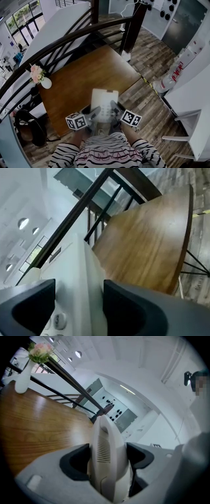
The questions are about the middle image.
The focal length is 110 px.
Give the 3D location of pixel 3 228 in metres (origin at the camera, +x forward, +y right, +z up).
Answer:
(3.917, -5.275, 1.053)

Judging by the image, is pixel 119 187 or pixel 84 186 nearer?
pixel 119 187

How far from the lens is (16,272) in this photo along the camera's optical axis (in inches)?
233.35

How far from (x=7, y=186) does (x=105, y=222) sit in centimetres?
413.2

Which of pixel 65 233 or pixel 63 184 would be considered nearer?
pixel 65 233

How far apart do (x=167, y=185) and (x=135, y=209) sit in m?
2.11

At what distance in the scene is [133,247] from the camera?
0.50 meters

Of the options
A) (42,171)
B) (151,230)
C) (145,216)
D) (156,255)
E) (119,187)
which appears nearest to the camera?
(156,255)

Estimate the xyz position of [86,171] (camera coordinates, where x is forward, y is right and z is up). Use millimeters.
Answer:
(3680, -655, 3403)

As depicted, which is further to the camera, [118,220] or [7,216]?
[7,216]

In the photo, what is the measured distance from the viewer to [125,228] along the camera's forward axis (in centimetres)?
65.4

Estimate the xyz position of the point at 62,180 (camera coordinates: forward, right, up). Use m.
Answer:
(3.282, -1.561, 2.710)

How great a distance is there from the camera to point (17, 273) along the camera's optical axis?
5988mm

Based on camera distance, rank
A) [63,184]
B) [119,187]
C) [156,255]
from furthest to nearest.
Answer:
[63,184] → [119,187] → [156,255]

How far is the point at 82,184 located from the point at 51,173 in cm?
132.0

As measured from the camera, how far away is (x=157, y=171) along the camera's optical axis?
2710mm

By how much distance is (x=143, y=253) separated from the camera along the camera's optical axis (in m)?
0.43

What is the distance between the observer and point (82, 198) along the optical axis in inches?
36.22

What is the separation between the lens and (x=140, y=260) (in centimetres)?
42.6

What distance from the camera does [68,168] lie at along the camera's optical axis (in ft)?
11.00

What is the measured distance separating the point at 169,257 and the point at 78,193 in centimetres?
258.3

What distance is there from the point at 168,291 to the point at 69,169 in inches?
191.84

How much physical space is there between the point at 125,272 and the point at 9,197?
5.44 meters
